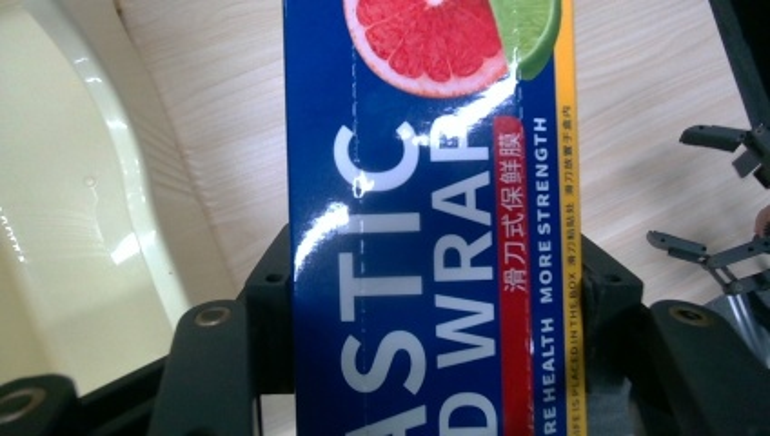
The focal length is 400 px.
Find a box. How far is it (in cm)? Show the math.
Position in the image: (427, 226)
Edge pixels: (289, 222), (577, 213)
Apparent size = sqrt((577 - 289)**2 + (222 - 213)**2) = 288 px
Real size ~ 5.2 cm
Depth = focal length * real size / apparent size = 400 * 5.2 / 288 = 7.2 cm
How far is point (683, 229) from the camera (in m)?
0.409
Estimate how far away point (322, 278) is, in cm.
7.0
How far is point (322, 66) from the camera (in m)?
0.069
